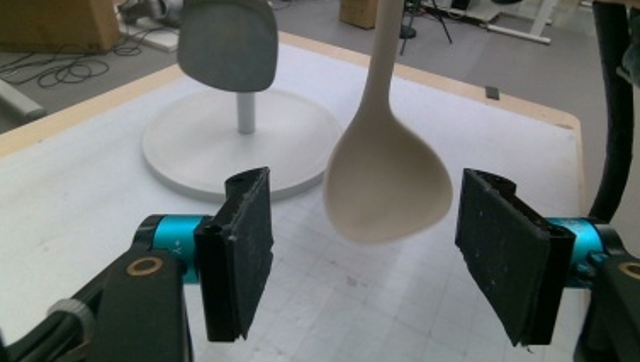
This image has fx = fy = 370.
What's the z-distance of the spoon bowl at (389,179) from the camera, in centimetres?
20.8 centimetres
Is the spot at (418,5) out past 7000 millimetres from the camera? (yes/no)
no
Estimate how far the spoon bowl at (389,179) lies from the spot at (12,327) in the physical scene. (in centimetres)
24.6 centimetres
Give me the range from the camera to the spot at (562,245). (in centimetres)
6.5 centimetres
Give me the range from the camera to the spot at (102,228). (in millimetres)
293 millimetres
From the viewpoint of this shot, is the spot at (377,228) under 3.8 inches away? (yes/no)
no
